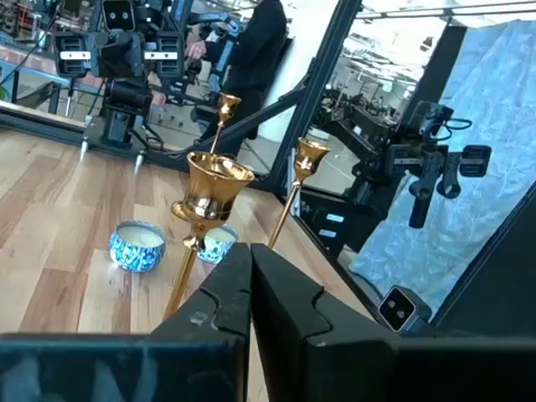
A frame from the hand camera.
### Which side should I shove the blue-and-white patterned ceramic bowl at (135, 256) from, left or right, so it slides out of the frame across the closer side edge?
Right

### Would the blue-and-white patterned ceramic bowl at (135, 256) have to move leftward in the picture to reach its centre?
No

